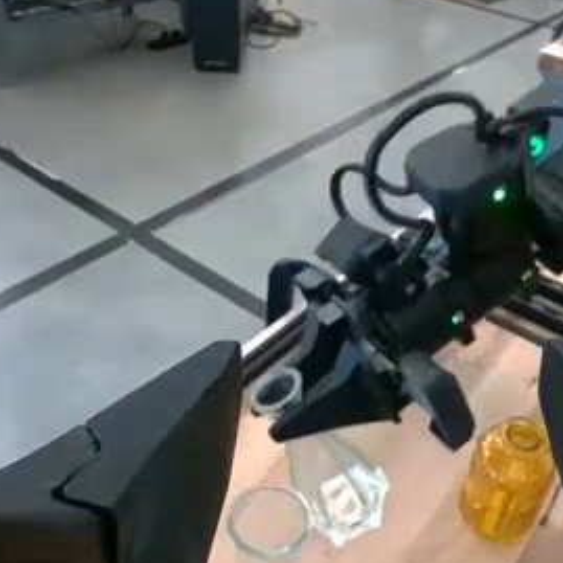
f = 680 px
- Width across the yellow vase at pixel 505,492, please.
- 2.3 inches.
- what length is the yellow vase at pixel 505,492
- 3.9 inches.
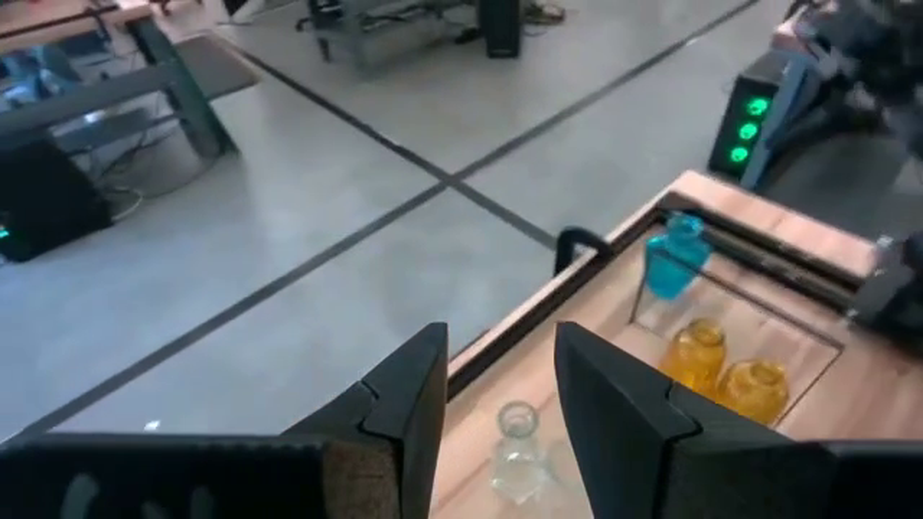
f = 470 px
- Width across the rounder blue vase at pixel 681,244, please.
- 3.2 inches.
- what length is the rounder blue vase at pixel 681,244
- 4.8 inches.
